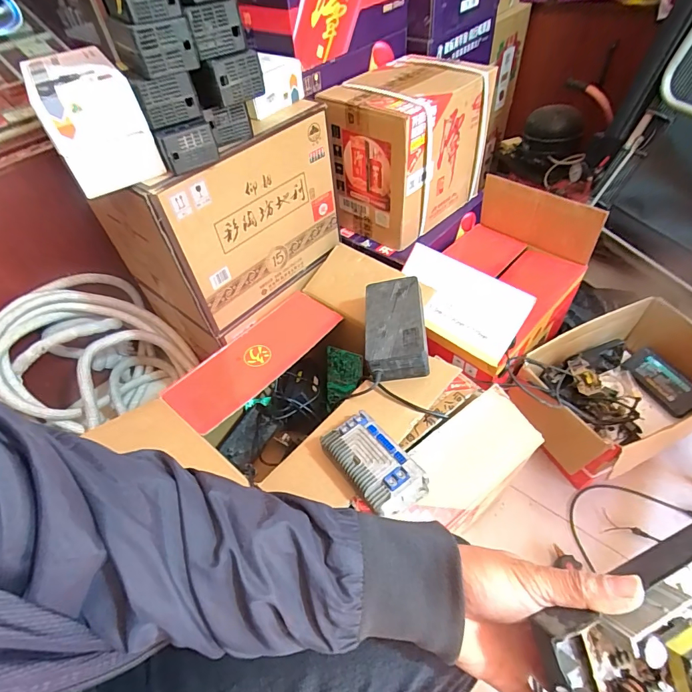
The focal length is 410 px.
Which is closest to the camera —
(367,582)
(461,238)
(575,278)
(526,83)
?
(367,582)

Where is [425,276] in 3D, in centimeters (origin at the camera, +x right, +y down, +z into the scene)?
(16.3, -14.2, 83.5)

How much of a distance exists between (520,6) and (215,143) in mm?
1166

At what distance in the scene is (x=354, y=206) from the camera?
928mm

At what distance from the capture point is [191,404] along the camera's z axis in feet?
2.532

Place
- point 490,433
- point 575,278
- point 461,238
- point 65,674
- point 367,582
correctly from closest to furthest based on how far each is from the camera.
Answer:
point 65,674 → point 367,582 → point 490,433 → point 575,278 → point 461,238

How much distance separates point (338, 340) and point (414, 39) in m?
0.700

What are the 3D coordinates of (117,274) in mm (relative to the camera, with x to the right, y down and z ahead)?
(-569, -179, 1014)

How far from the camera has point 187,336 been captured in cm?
99.5

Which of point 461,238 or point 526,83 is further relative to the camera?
point 526,83

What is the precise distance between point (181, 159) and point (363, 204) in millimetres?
425

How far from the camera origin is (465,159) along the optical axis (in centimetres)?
92.2

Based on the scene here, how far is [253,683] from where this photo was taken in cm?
32.0

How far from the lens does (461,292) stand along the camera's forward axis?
79.6 cm

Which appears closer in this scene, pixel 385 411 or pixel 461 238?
pixel 385 411

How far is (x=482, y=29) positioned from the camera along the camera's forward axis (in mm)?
1025

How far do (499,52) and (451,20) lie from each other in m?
0.471

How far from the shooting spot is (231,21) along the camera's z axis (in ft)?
1.815

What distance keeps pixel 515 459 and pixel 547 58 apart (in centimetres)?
133.4

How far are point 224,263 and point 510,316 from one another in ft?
1.756

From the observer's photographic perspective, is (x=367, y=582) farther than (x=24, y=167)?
No

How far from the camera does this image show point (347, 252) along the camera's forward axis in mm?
934

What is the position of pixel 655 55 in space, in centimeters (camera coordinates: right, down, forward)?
(67.5, -63.2, 88.8)
